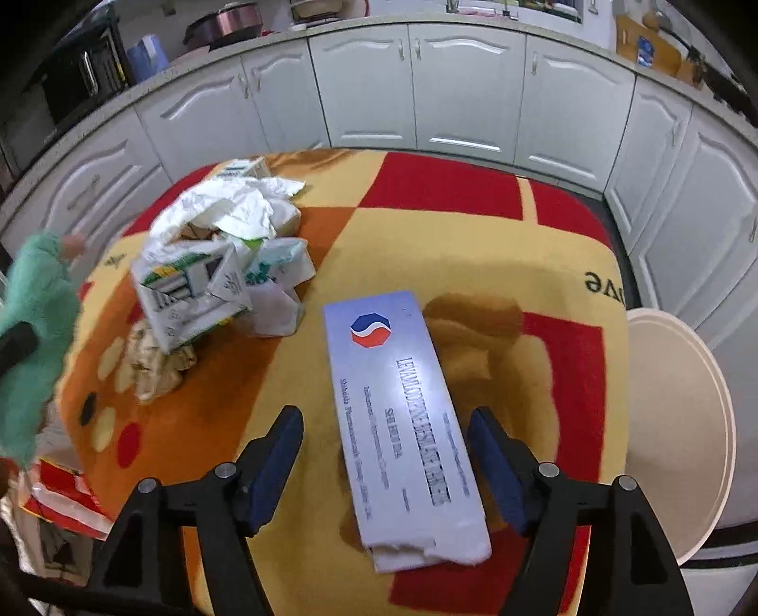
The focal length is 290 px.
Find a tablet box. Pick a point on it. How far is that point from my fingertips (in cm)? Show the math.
Where the fingertips would meet: at (384, 417), depth: about 12.9 cm
Tablet box: at (405, 422), depth: about 10.4 cm
Ahead = object depth - fingertip depth = 10.4 - 12.9 = -2.5 cm
Right of the fingertips: about 0.8 cm
Down from the fingertips: about -0.5 cm
Straight-line distance = sqrt(ahead^2 + right^2 + down^2) = sqrt((-2.5)^2 + 0.8^2 + (-0.5)^2) = 2.7 cm
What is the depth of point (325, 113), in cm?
111.0
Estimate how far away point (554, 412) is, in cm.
11.9
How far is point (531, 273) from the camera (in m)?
0.161
